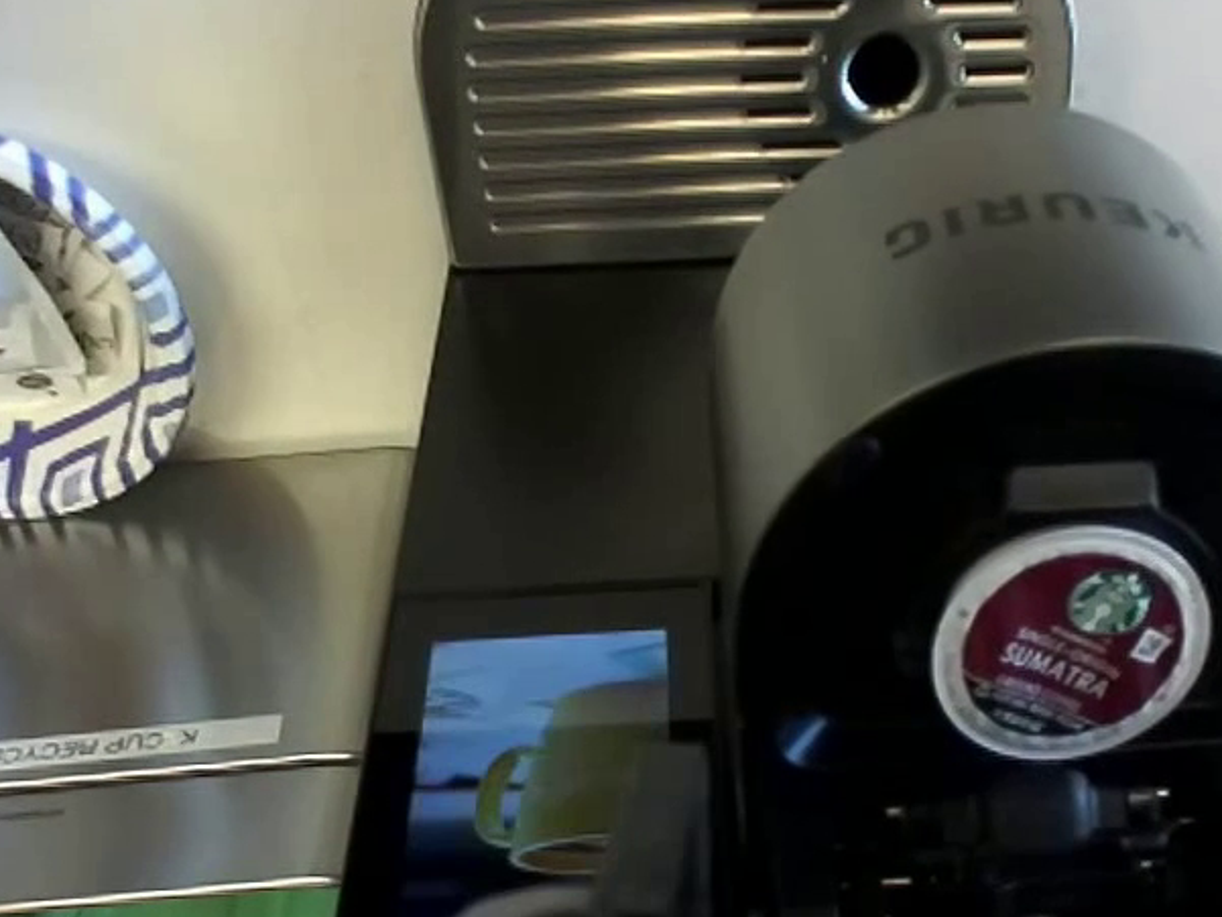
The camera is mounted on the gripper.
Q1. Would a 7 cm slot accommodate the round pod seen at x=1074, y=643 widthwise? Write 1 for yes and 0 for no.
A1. 1

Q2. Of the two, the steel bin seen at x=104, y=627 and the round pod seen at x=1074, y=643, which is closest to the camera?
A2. round pod

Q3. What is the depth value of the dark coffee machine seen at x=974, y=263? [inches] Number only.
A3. 10.0

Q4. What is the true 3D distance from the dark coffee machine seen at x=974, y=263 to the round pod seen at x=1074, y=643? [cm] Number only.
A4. 6.8

